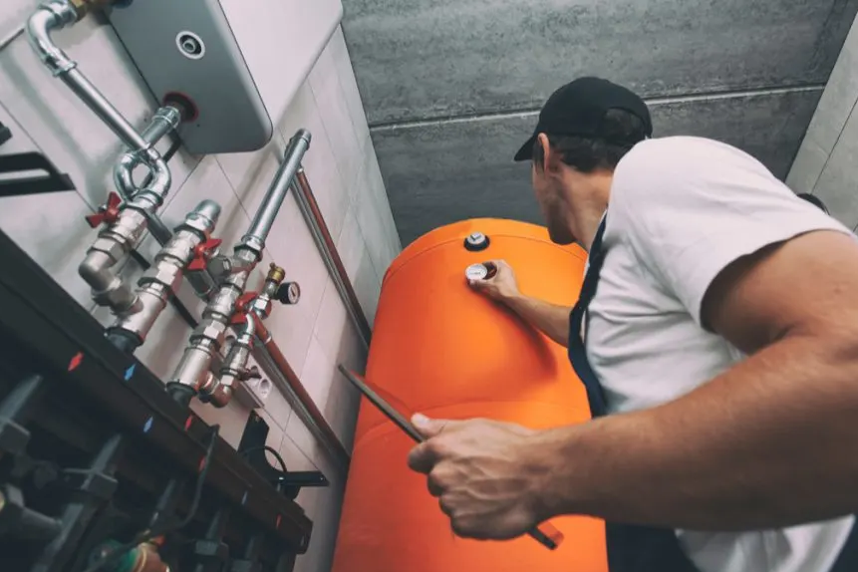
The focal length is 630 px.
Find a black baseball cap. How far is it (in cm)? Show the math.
Pixel: (586, 113)
Endpoints: (515, 153), (641, 99)
Size in pixels = sqrt((641 - 515)^2 + (153 - 99)^2) = 137 px
Physical size ≈ 24.0 cm
Depth = focal length * physical size / size in pixels = 630 * 24.0 / 137 = 110.4 cm
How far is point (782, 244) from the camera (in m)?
0.609
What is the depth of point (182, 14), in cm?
84.3
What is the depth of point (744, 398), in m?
0.577
